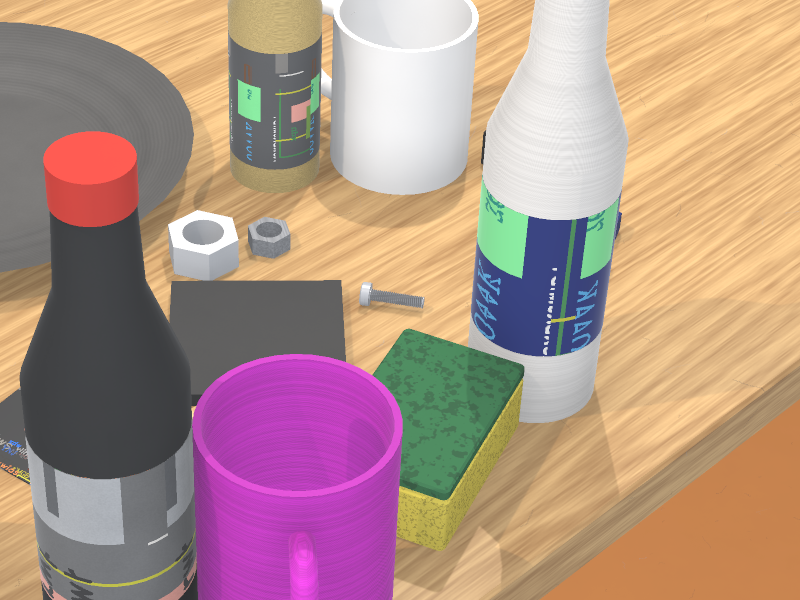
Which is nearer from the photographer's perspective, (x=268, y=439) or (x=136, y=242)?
(x=136, y=242)

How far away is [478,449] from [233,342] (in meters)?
0.147

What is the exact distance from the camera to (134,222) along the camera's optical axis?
641 millimetres

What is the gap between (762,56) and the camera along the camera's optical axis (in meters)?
1.136

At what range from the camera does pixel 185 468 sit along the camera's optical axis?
704mm

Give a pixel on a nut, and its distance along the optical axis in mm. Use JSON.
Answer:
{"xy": [203, 245], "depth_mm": 945}

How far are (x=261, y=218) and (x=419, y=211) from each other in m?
0.084

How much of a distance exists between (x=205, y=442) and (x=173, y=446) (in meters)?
0.035

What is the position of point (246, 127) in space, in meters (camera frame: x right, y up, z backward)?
(-0.078, 0.088, -0.989)

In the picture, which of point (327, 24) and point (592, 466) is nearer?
point (592, 466)

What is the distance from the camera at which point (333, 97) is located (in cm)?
100.9

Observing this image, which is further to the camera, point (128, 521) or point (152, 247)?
point (152, 247)

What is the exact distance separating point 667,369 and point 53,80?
1.259 feet

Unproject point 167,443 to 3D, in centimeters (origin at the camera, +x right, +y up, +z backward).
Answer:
(-8.2, -5.1, -68.4)

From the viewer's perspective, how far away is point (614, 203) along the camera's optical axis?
82.1cm

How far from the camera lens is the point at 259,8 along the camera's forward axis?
0.945 meters

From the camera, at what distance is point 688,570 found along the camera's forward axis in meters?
1.926

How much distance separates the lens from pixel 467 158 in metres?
1.038
